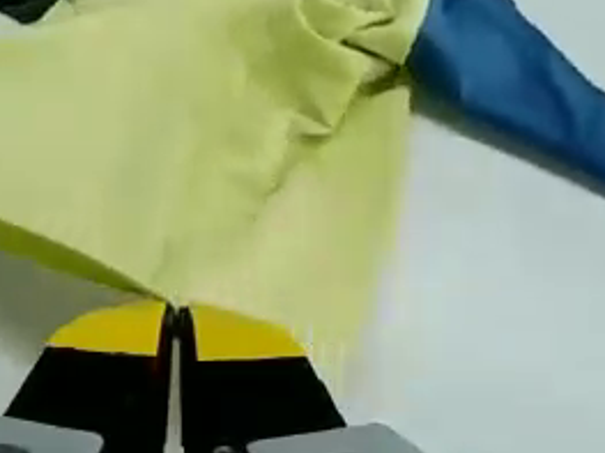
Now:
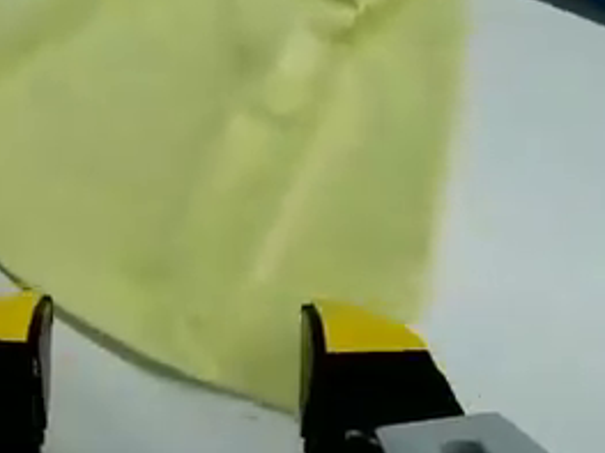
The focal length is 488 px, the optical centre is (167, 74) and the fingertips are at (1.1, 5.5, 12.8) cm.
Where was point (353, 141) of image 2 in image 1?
[291, 270]
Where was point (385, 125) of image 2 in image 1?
[322, 257]
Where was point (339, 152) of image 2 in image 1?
[277, 279]
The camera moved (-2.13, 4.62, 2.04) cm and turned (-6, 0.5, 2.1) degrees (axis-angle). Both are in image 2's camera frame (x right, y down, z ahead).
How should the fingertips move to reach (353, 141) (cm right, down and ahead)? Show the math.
In image 1: (291, 270)
Lens distortion: too large to triangulate
Depth ≈ 16.8 cm
Right of the camera ≈ 6.8 cm
Down from the camera ≈ 2.5 cm
Offset = (right, down, depth) − fingertips = (6.8, 2.5, 16.8) − (1.1, 5.5, 12.8) = (5.7, -3.0, 4.0) cm
Between the fingers? no
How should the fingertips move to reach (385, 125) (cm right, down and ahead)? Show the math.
In image 1: (322, 257)
Lens distortion: too large to triangulate
Depth ≈ 16.8 cm
Right of the camera ≈ 8.1 cm
Down from the camera ≈ 1.9 cm
Offset = (right, down, depth) − fingertips = (8.1, 1.9, 16.8) − (1.1, 5.5, 12.8) = (7.0, -3.6, 4.0) cm
Between the fingers? no
